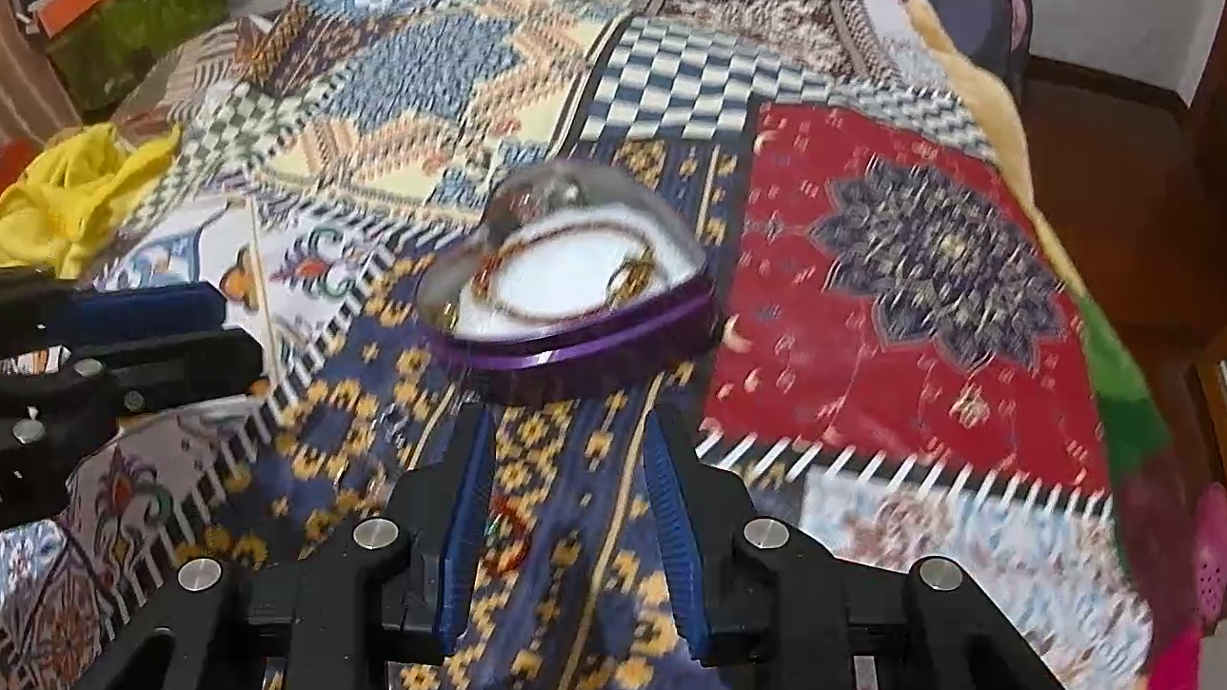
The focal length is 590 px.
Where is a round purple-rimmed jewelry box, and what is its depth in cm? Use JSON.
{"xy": [592, 355], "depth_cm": 17.8}
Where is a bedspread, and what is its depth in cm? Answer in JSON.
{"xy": [741, 59], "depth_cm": 32.3}
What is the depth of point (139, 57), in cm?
120.4
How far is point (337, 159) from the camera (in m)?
0.308
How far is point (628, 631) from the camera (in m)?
0.135
